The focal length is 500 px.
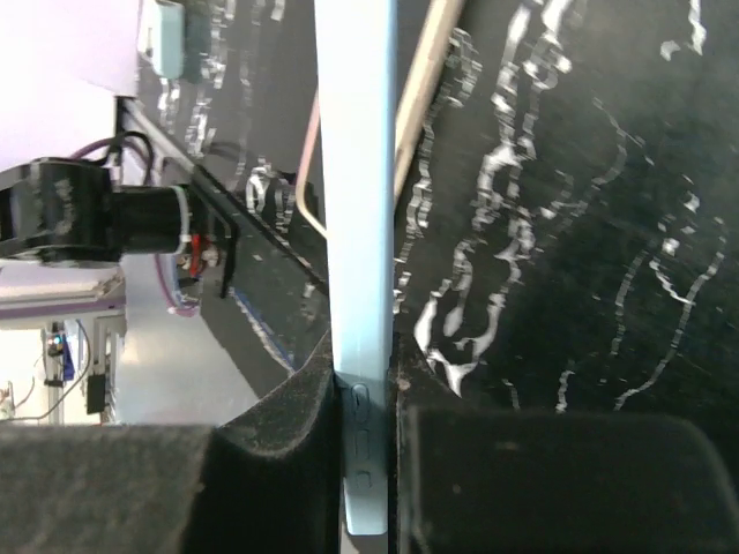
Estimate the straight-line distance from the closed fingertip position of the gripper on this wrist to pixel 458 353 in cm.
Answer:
8.0

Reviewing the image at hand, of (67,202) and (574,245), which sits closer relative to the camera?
(574,245)

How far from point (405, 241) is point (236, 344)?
0.233 metres

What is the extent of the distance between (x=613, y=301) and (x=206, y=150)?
392 millimetres

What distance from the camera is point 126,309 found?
0.764 meters

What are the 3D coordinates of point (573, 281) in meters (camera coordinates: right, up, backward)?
(0.072, -0.001, -0.172)

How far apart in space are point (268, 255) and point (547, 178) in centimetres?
23.9

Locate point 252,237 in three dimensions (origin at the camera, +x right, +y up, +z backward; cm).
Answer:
(-9.0, 3.1, -39.3)

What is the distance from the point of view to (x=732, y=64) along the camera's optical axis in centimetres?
13.0

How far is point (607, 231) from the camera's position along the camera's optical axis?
16.1 cm

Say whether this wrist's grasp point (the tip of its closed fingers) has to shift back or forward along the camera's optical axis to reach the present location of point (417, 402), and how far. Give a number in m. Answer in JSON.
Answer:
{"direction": "back", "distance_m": 0.061}

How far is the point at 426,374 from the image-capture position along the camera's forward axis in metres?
0.105

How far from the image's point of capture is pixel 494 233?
0.199m

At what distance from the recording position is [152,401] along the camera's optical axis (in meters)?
0.668

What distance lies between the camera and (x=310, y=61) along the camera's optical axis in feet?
0.955

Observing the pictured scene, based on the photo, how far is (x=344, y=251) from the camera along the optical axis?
0.295 ft

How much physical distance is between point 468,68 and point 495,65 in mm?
15

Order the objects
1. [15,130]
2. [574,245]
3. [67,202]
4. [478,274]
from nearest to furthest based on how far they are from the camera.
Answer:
1. [574,245]
2. [478,274]
3. [67,202]
4. [15,130]

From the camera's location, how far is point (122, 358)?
804 millimetres

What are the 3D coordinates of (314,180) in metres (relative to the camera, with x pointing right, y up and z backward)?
(-0.031, 0.055, -0.287)

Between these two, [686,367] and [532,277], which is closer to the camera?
[686,367]

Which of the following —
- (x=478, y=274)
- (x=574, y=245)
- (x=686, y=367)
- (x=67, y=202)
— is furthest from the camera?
(x=67, y=202)

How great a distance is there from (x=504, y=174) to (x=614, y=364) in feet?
0.268

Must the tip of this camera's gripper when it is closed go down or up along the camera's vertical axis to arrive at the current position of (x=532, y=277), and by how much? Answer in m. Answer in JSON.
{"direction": "up", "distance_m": 0.019}

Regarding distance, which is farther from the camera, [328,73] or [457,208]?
[457,208]

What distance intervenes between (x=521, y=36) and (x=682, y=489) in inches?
7.43

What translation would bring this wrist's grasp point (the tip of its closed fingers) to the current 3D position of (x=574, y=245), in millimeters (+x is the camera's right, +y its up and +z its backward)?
(71, 30, -22)
